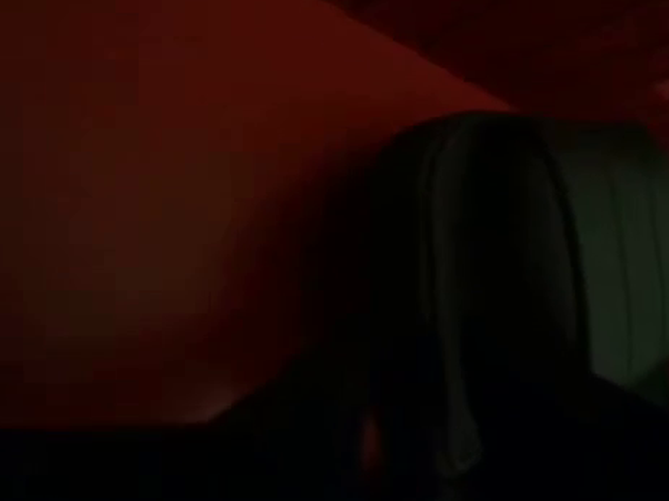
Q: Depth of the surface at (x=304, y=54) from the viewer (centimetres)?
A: 14.1 cm
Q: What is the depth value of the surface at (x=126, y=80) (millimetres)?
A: 114 mm
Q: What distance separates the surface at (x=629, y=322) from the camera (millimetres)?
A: 108 mm
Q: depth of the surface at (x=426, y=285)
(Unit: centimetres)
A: 9.8 cm
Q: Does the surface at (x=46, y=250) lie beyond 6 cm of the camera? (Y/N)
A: Y
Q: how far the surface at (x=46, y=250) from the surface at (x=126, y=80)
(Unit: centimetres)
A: 4.3 cm
